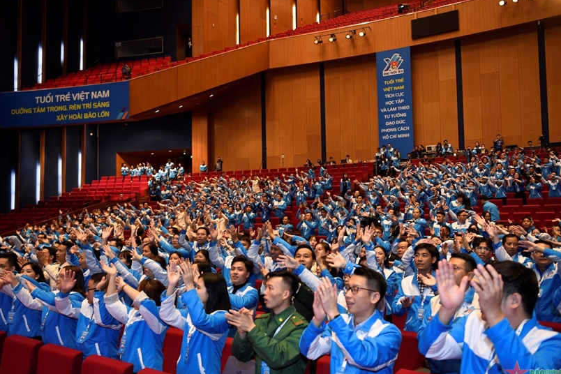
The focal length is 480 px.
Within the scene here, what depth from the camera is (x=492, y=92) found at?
14785 mm

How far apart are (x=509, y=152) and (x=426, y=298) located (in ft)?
33.2

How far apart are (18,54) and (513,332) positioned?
1992 centimetres

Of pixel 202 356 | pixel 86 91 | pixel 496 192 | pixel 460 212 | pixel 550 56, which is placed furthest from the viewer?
pixel 86 91

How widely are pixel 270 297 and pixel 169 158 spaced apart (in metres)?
18.8

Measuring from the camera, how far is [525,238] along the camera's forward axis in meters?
4.91

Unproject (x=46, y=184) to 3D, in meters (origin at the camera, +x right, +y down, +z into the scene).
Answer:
(-8.86, -0.09, 18.24)

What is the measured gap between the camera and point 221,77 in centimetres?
1667

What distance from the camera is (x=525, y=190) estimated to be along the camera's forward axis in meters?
9.80

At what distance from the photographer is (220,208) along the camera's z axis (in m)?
11.4

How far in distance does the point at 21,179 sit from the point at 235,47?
9.19m

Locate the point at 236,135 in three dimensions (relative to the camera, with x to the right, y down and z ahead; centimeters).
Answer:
(-168, -195, 1832)

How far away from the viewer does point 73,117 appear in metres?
16.8

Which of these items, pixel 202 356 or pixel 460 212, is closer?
pixel 202 356

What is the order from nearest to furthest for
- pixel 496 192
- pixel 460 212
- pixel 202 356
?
pixel 202 356, pixel 460 212, pixel 496 192

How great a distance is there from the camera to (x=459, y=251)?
13.6 feet

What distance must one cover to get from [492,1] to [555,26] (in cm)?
192

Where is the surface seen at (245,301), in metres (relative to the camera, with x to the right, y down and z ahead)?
(-0.23, 0.75, 3.14)

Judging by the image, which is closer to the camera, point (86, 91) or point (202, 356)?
point (202, 356)

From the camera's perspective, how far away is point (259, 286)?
494 centimetres

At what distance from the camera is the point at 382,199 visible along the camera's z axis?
10.6 meters

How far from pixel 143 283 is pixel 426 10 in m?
14.3

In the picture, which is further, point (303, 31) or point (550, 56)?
point (303, 31)
